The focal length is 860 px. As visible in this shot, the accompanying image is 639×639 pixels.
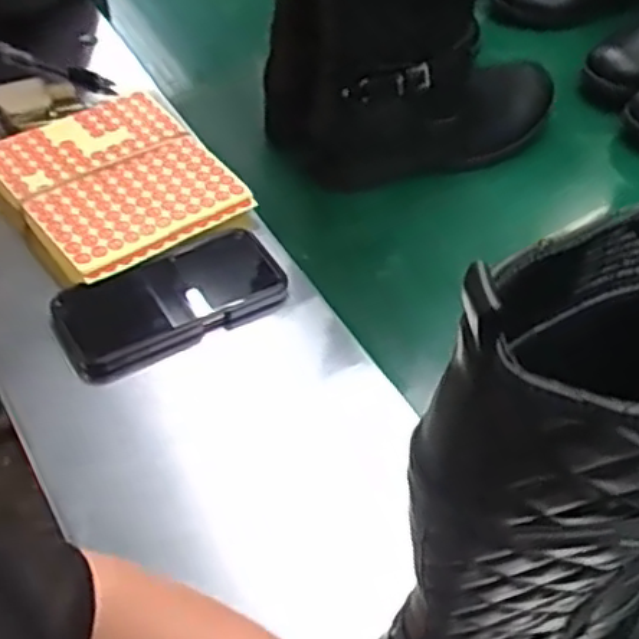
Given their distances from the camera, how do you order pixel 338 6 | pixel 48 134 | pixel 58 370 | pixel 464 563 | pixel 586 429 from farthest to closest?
pixel 48 134 → pixel 338 6 → pixel 58 370 → pixel 464 563 → pixel 586 429

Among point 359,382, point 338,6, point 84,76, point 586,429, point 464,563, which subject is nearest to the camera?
point 586,429

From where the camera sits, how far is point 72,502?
0.554 metres

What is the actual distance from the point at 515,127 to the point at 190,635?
57.2 cm

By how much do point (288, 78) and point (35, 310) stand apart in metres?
0.394

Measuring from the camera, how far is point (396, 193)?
777mm

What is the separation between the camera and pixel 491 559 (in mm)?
280

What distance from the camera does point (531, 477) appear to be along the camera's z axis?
9.05 inches

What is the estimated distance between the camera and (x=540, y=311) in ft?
0.816

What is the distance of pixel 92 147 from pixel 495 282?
1.938ft

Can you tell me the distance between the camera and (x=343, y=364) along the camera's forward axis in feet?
3.212

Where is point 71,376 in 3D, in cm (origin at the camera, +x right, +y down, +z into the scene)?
(-17.4, 4.0, 60.9)

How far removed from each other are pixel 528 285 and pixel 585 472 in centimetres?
5.3

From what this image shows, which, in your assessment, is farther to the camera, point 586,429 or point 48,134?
point 48,134

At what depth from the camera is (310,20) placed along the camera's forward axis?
2.289ft

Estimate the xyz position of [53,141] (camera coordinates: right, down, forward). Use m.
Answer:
(-0.226, -0.151, 0.749)

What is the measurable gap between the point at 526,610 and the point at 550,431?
0.482ft

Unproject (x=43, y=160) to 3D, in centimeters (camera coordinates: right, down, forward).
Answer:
(-22.9, -13.2, 73.0)

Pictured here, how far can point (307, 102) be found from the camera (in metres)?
0.756

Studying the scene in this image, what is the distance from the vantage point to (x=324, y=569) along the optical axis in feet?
3.543

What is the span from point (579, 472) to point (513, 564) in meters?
0.073

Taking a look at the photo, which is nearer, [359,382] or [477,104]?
[477,104]

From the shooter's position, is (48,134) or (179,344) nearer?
(179,344)
